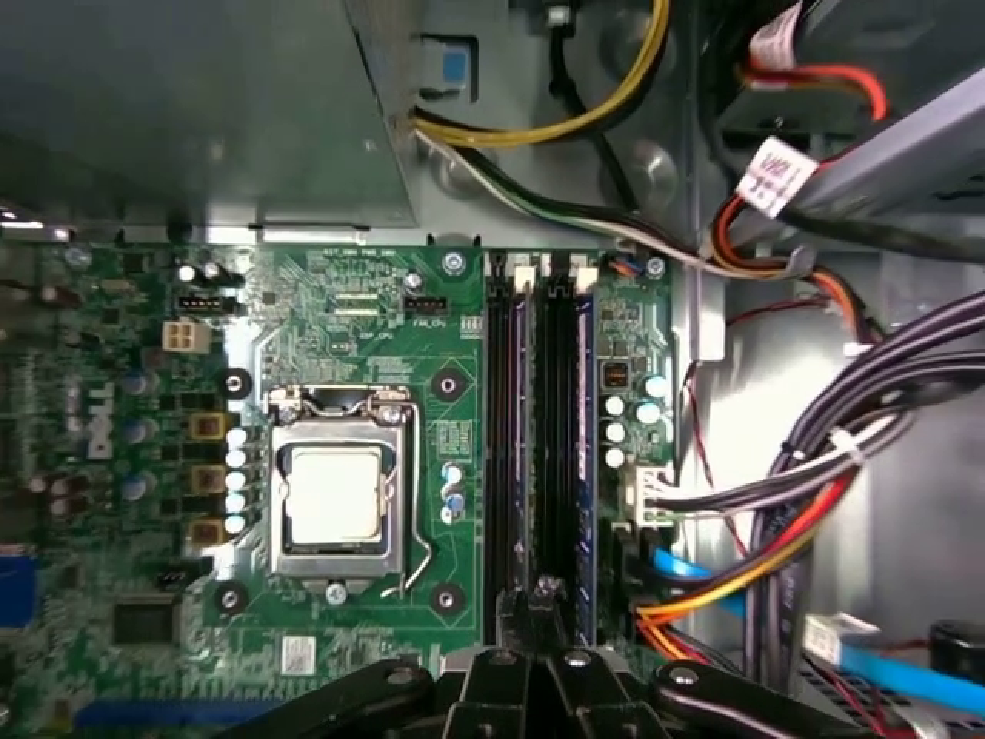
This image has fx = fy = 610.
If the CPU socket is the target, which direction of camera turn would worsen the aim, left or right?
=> right
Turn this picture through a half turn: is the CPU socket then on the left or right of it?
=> right
